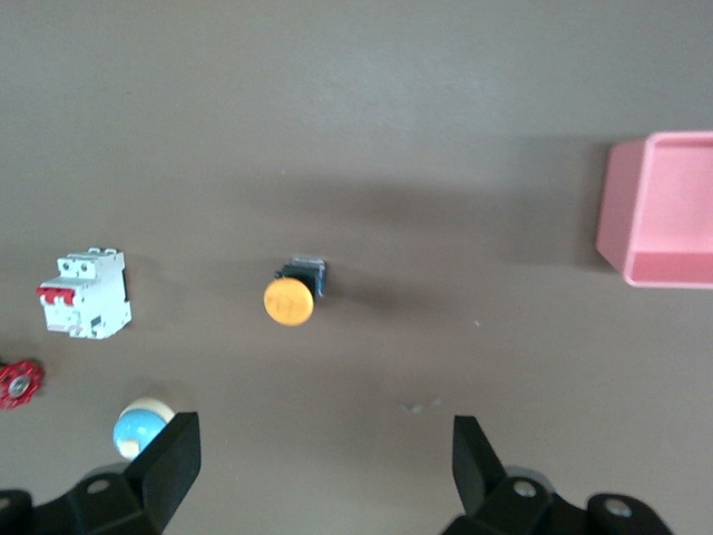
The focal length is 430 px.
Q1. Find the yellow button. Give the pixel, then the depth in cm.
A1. <290, 299>, 34.0 cm

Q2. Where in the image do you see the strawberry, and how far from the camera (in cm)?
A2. Not visible

